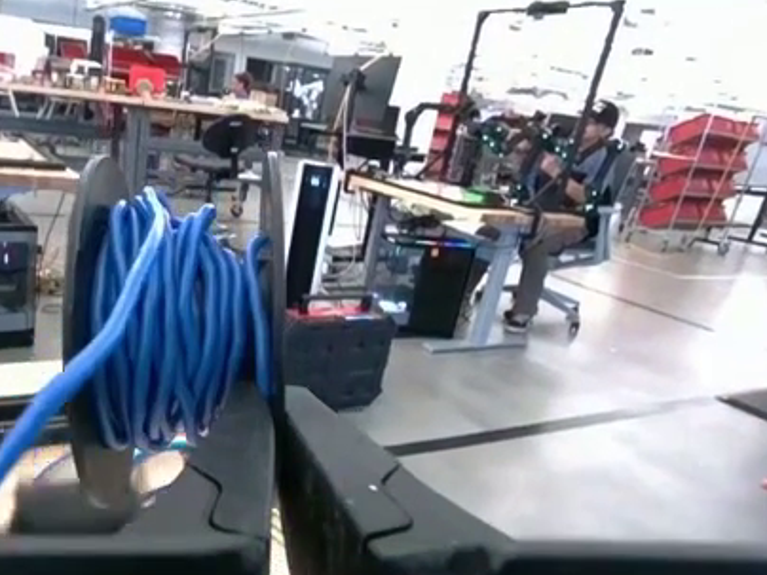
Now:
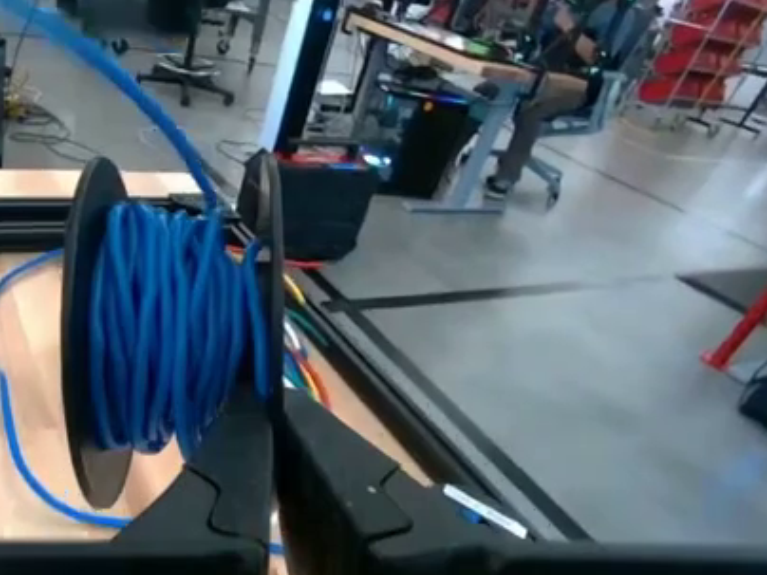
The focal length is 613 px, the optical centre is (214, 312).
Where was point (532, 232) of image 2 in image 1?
[559, 363]
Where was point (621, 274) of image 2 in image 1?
[659, 399]
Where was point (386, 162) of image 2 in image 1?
[402, 306]
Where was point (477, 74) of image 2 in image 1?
[477, 220]
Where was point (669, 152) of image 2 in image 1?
[683, 273]
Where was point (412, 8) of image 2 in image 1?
[408, 166]
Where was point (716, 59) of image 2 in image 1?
[708, 184]
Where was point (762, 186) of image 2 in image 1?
out of view
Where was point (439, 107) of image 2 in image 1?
[446, 251]
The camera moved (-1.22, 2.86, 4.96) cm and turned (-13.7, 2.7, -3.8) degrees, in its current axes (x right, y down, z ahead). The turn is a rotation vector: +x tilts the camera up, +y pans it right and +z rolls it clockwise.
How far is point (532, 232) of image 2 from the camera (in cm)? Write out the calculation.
In image 1: (559, 363)
Lens distortion: small
Corrected for the turn = (559, 363) rotated by (13.7, -2.7, 3.8) degrees = (524, 238)
Shift in x = 524 - 532 = -8 px, too small to triangulate
Depth by eye ≈ 314.3 cm
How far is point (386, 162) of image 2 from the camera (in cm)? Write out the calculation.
In image 1: (402, 306)
Lens distortion: small
Corrected for the turn = (402, 306) rotated by (13.7, -2.7, 3.8) degrees = (381, 169)
Shift in y = 169 - 162 = 7 px, too small to triangulate
Depth by eye ≈ 310.8 cm
